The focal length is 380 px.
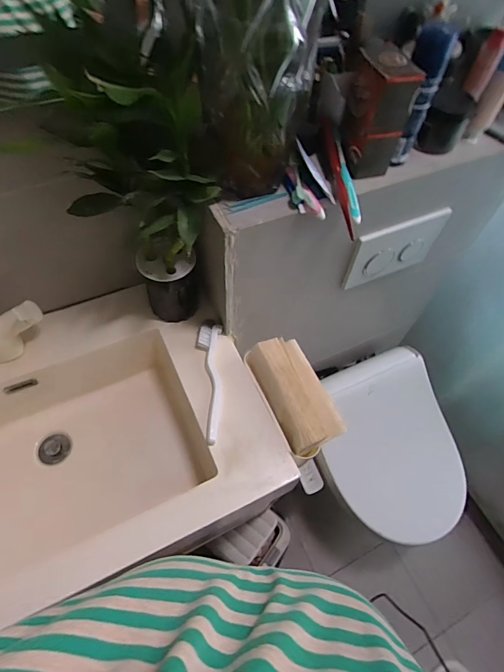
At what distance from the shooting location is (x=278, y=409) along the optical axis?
679 mm

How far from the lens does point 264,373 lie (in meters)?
0.706

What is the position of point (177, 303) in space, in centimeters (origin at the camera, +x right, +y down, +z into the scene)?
(-14.7, -6.5, 74.0)

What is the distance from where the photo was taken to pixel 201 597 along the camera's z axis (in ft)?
0.875

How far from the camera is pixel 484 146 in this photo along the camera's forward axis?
689 mm

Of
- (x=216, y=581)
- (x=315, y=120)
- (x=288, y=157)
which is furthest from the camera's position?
(x=315, y=120)

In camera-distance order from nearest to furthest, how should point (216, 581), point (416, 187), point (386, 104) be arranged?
point (216, 581)
point (386, 104)
point (416, 187)

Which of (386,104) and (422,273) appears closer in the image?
(386,104)

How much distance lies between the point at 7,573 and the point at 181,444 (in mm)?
355

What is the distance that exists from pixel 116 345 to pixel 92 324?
0.222 ft

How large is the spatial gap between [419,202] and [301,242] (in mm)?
629

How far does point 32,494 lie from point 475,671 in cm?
159.3

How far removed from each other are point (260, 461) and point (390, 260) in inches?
19.63

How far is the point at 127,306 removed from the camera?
2.609 ft

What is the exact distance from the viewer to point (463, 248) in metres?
1.002

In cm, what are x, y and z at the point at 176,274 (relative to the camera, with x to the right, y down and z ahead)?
(-13.4, -10.9, 67.0)

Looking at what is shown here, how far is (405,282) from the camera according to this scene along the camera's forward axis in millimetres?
1233

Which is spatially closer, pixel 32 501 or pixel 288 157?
pixel 288 157

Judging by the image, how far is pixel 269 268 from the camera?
0.711 meters

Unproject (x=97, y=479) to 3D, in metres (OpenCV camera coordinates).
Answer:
(-0.306, 0.284, 0.742)

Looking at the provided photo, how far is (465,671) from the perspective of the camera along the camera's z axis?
1.225 metres

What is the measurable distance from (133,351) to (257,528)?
0.674m

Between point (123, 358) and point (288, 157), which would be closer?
point (288, 157)
